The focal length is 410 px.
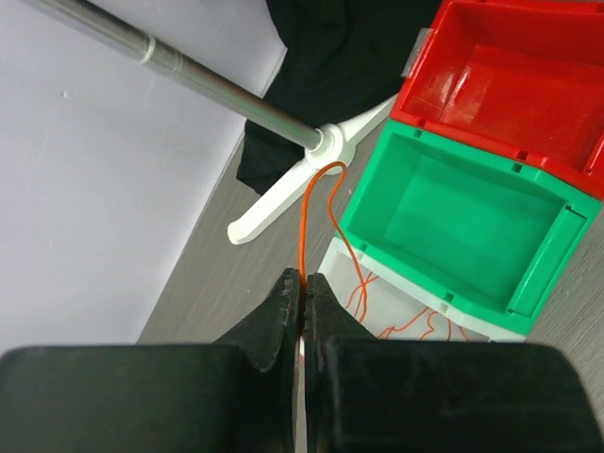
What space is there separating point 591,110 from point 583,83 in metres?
0.026

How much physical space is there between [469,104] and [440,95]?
0.032 metres

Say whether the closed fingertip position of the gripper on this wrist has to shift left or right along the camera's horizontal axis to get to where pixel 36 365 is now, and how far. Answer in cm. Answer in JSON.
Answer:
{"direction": "left", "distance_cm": 2.2}

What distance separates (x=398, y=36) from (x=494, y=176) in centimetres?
19.3

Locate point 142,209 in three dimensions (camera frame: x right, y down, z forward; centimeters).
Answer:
(-23.1, -2.5, 59.7)

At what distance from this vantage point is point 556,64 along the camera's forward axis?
1.189 ft

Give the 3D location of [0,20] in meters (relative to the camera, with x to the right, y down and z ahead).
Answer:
(-0.285, -0.195, 0.387)

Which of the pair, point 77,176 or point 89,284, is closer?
point 77,176

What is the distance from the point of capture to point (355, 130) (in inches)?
18.37

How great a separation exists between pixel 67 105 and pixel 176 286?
0.318 metres

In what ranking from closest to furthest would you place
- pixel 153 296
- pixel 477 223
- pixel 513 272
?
pixel 513 272, pixel 477 223, pixel 153 296

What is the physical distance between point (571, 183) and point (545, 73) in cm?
12.9

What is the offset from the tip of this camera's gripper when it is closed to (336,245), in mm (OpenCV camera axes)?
(34, 0, 245)

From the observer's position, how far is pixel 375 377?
1.29 inches

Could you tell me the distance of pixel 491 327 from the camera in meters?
0.322

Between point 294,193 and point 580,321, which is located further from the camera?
point 294,193

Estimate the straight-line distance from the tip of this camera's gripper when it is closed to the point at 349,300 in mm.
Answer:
296

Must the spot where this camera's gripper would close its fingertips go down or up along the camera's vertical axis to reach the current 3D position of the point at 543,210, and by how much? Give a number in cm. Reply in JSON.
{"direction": "up", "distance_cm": 3.3}

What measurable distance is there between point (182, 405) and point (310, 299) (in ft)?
0.267

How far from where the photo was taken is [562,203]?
327 millimetres

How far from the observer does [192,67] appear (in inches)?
13.01

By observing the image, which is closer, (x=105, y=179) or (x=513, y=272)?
(x=513, y=272)

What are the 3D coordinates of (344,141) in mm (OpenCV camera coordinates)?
(50, -98, 470)

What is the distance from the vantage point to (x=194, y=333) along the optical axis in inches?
24.61

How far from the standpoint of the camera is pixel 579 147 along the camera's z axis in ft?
1.129

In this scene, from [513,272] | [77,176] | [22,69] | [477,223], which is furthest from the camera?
[77,176]

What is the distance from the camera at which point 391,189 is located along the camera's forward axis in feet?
1.366
